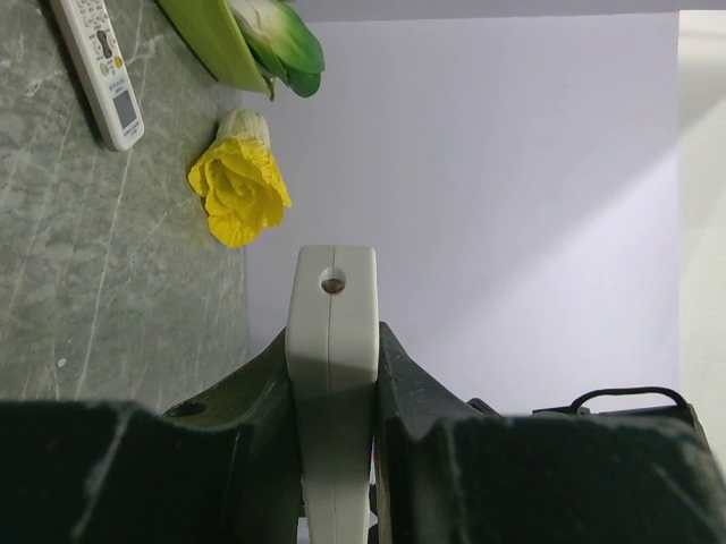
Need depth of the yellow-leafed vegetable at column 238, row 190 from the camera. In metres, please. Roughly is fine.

The depth is 0.59 m.

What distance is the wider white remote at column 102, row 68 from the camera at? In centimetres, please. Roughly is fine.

I'd estimate 31 cm.

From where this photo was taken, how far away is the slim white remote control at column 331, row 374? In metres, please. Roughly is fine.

About 0.09 m.

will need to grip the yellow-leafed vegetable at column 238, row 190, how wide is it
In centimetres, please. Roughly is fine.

I'd say 11 cm.

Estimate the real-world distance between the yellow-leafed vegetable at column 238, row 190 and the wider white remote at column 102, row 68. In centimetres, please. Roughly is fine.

About 29 cm, straight-line.

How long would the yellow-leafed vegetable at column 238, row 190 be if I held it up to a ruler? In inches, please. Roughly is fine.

Somewhere around 6 in.

